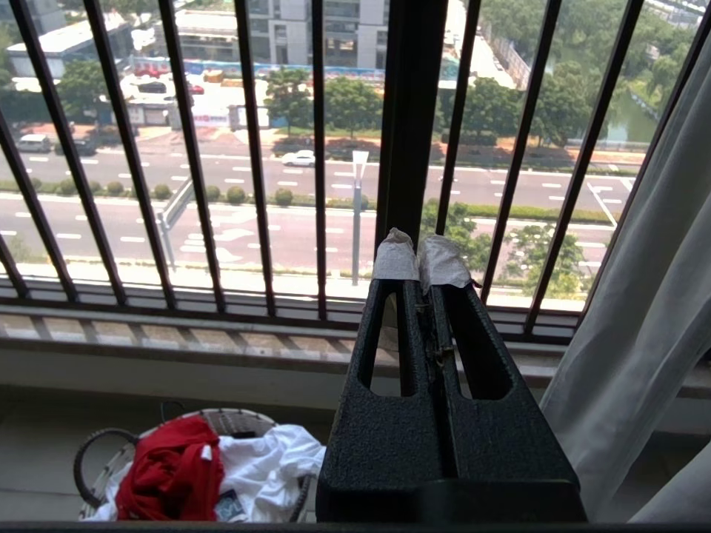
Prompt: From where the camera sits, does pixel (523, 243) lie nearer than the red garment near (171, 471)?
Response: no

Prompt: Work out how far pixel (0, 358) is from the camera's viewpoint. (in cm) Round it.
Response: Estimated at 129 cm.

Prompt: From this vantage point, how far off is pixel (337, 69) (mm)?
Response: Looks like 867 mm.

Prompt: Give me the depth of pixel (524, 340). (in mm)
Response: About 1113 mm.

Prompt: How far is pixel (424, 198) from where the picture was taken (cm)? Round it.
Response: Roughly 101 cm from the viewpoint.

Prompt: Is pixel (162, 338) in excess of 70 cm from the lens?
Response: yes

